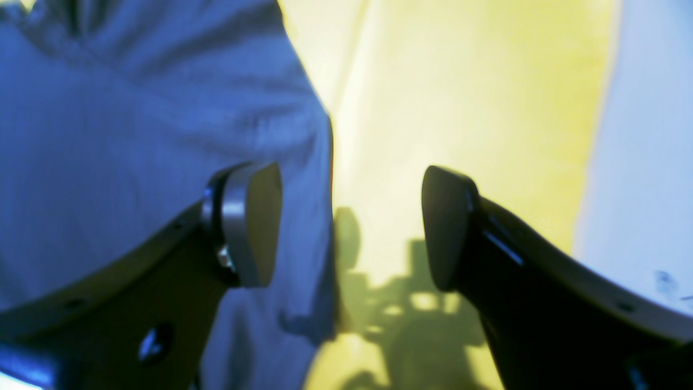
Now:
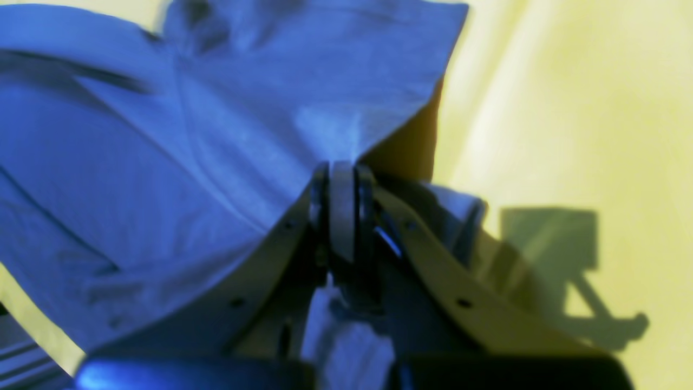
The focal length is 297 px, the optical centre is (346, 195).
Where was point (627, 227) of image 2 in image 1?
[449, 158]
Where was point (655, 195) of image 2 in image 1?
[460, 136]
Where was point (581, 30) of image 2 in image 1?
[406, 35]
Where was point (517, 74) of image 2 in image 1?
[373, 62]
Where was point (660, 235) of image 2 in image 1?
[466, 161]
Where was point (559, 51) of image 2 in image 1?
[396, 48]
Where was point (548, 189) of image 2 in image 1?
[401, 138]
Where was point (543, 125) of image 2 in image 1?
[393, 96]
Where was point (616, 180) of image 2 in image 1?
[439, 128]
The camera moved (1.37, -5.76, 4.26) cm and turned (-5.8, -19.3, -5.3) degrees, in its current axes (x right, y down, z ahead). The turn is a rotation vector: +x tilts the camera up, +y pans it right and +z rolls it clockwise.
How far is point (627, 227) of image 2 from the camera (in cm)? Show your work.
Same point in image 1: (449, 158)
Lens distortion: small
With the camera's turn undone = (449, 158) rotated by (5.8, 19.3, 5.3) degrees = (591, 133)
Shift in y = 133 − 227 = -94 px
Pixels from centre = 133 − 195 = -62 px
Depth = (focal length × move down − pixels from centre × move ahead) / shift = (297 × (-5.76) − (-62) × 4.26) / (-94) = (-1710.72 − (-264.12)) / (-94) = -1446.6 / (-94) = 15.4 cm
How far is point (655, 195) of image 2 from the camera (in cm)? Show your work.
Same point in image 1: (460, 136)
Lens distortion: small
With the camera's turn undone = (460, 136) rotated by (5.8, 19.3, 5.3) degrees = (612, 105)
Shift in y = 105 − 195 = -90 px
Pixels from centre = 105 − 195 = -90 px
Depth = (focal length × move down − pixels from centre × move ahead) / shift = (297 × (-5.76) − (-90) × 4.26) / (-90) = (-1710.72 − (-383.4)) / (-90) = -1327.32 / (-90) = 14.7 cm
